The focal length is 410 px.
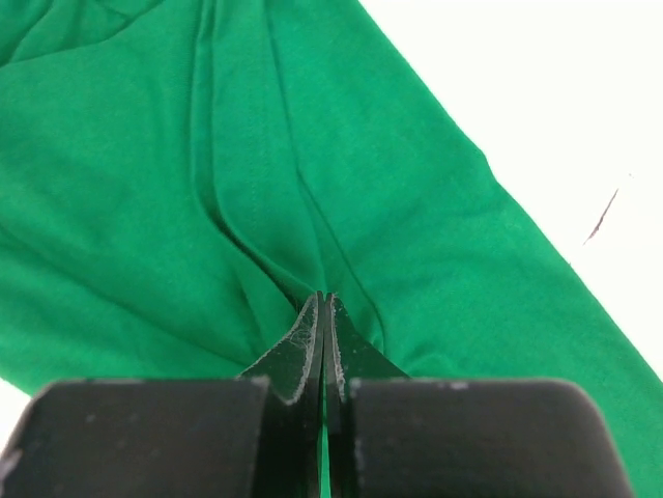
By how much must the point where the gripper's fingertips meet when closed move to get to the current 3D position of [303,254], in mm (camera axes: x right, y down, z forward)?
(-9, -19, 22)

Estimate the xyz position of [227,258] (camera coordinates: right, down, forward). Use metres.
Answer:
(-0.041, 0.004, 0.164)

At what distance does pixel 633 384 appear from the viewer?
9.31 inches

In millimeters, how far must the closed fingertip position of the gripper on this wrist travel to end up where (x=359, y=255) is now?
41

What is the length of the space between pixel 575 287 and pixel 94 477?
249mm

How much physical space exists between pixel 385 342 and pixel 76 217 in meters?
0.13

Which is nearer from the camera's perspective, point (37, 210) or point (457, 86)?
point (37, 210)

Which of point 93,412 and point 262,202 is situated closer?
point 93,412

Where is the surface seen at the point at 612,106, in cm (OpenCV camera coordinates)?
(17.3, -8.8, 24.5)

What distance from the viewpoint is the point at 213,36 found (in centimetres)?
16.8

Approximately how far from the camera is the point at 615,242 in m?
0.24

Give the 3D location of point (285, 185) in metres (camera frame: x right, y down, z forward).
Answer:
(-0.019, -0.027, 0.170)

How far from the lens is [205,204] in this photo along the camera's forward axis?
0.534 feet

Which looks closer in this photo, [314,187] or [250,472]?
[250,472]

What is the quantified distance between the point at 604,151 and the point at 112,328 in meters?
0.28

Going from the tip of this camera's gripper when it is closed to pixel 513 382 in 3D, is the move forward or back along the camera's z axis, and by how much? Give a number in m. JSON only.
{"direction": "back", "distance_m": 0.115}

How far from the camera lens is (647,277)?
9.73 inches

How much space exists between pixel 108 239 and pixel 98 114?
4.8 cm

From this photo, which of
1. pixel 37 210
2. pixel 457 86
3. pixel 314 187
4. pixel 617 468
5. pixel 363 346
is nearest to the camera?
pixel 617 468

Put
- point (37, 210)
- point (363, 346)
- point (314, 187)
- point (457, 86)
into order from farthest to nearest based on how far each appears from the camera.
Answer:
point (457, 86), point (314, 187), point (37, 210), point (363, 346)

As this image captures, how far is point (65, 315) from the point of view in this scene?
14.0 centimetres

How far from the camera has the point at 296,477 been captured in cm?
5.9

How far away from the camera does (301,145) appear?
177 millimetres

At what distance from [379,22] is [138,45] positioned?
0.11 metres

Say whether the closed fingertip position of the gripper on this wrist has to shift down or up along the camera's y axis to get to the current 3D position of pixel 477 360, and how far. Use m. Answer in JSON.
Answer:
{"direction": "down", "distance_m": 0.034}

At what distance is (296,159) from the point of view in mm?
176

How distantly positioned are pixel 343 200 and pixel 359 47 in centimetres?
7.2
